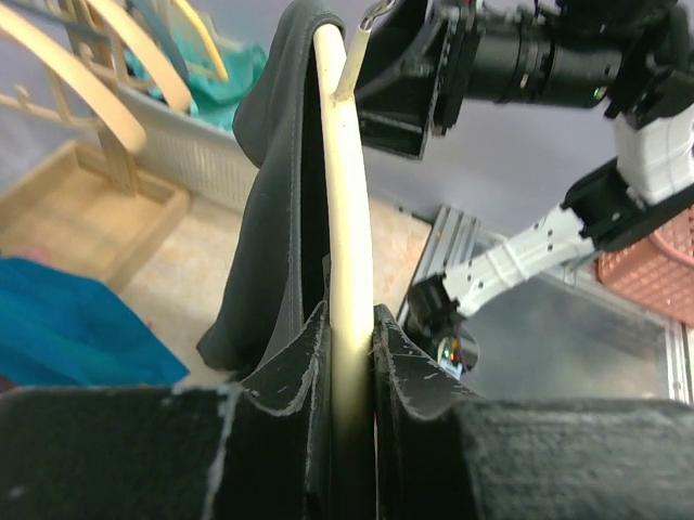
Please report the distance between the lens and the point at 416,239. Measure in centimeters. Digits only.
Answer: 85.7
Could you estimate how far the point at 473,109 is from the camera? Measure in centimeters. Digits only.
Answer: 73.7
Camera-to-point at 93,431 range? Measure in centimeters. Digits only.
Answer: 3.2
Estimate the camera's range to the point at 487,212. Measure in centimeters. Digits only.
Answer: 90.5
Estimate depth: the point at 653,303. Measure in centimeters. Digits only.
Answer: 85.8
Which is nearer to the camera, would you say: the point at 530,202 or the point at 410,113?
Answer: point at 410,113
